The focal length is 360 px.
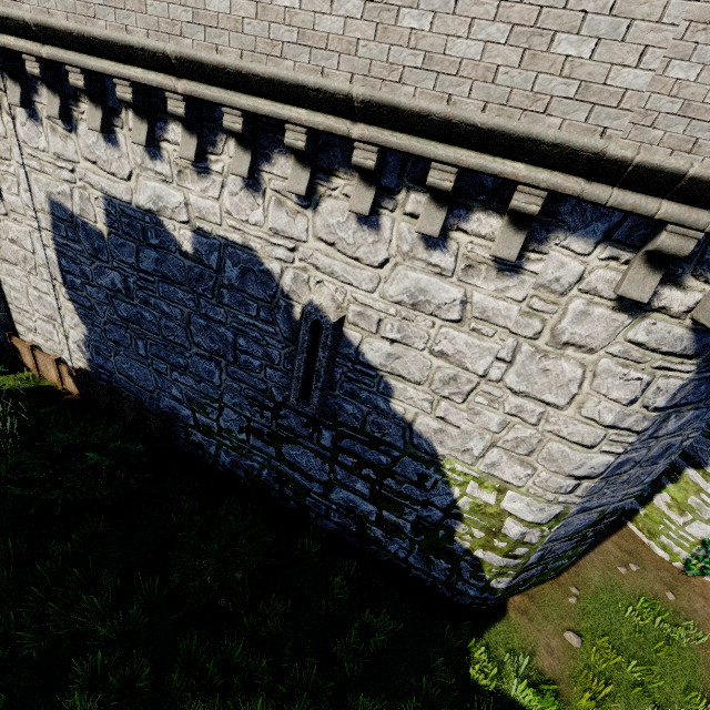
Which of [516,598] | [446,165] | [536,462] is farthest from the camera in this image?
[516,598]

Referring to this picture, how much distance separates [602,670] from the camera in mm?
7316

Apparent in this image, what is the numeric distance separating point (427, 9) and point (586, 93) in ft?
5.71

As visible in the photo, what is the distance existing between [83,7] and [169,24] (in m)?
1.51

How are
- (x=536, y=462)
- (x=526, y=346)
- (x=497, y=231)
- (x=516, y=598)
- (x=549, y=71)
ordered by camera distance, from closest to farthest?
1. (x=549, y=71)
2. (x=497, y=231)
3. (x=526, y=346)
4. (x=536, y=462)
5. (x=516, y=598)

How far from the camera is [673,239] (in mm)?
3592

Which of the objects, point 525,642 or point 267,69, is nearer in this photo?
point 267,69

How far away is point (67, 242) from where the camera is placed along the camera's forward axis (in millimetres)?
7879

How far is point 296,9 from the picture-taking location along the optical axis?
154 inches

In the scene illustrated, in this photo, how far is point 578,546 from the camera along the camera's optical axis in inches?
305

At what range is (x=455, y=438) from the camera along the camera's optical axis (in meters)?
6.05

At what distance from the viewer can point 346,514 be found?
805 cm

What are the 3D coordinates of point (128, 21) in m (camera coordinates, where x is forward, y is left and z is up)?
(4.71, 3.01, 4.43)

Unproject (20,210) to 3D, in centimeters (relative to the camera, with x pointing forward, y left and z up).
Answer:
(799, 753, 326)

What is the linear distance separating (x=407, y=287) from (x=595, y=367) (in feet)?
8.97

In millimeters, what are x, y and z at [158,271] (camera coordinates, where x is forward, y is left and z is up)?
(7152, 3967, 1688)

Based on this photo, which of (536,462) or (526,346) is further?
(536,462)

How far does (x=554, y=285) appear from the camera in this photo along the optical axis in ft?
14.8

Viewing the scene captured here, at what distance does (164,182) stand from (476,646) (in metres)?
10.7

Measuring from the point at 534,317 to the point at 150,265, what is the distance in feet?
23.3

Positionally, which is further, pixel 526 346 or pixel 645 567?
pixel 645 567

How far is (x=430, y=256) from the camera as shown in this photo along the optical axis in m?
4.95

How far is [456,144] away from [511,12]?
1.11 m
